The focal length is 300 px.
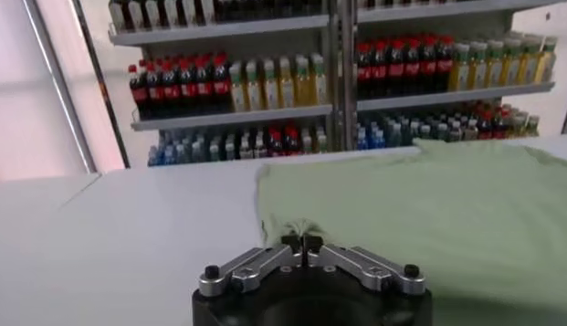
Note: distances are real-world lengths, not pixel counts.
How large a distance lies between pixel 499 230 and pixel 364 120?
3.954ft

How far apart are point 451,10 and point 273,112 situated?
0.819 m

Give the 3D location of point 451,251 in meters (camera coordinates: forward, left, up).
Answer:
(0.356, -0.200, -0.106)

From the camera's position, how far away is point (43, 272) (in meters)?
0.389

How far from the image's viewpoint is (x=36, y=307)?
33.8cm

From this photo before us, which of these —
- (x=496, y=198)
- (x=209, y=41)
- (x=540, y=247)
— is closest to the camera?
(x=540, y=247)

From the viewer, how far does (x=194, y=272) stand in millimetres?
365

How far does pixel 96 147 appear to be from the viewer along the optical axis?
6.643 feet

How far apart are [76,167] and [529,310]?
8.106ft

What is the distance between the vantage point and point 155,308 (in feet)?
1.057

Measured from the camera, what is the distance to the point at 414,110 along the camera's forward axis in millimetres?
1566

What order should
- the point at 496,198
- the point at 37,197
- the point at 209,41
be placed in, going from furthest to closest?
the point at 209,41 > the point at 37,197 > the point at 496,198

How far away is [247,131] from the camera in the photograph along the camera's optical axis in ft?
5.039

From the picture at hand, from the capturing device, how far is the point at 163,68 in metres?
1.278

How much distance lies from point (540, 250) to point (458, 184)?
16.3cm

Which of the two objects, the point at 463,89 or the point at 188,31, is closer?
the point at 188,31

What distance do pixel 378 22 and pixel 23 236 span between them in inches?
59.82

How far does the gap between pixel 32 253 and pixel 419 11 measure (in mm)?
1391

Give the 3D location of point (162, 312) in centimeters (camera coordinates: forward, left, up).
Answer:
(31.6, 12.8, -15.9)

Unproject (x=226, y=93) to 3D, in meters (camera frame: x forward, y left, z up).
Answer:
(1.298, 0.244, 0.297)

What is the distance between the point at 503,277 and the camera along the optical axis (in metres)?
0.313

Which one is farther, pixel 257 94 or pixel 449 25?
pixel 449 25

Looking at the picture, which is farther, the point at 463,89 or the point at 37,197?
the point at 463,89
